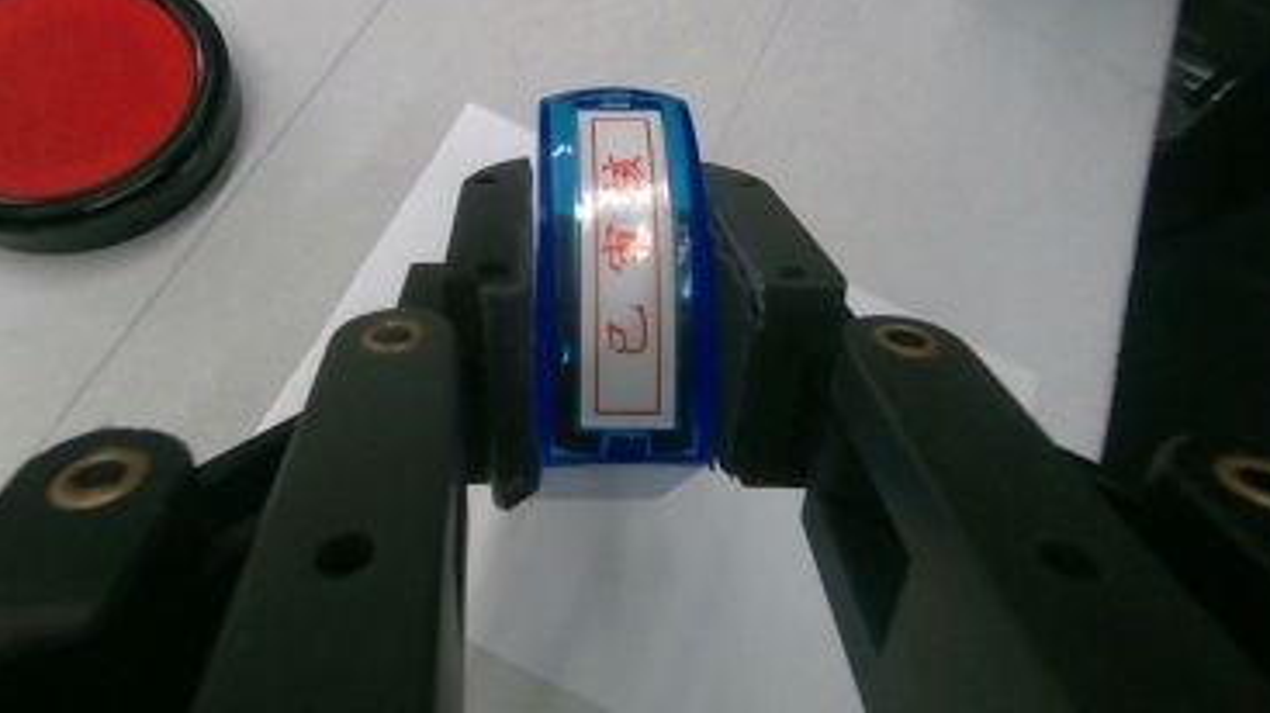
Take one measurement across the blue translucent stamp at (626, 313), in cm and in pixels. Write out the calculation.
True size ≈ 5.2 cm
Edge pixels: (626, 91), (626, 462)
Size in the image = 462 - 91 = 371 px
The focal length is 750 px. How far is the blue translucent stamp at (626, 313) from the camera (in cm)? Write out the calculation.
Depth = focal length * true size / size in the image = 750 * 5.2 / 371 = 10.5 cm
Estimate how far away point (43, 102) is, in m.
0.15
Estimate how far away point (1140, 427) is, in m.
0.17
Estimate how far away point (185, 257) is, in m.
0.16
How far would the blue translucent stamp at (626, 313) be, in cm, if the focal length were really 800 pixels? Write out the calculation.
Depth = focal length * true size / size in the image = 800 * 5.2 / 371 = 11.2 cm
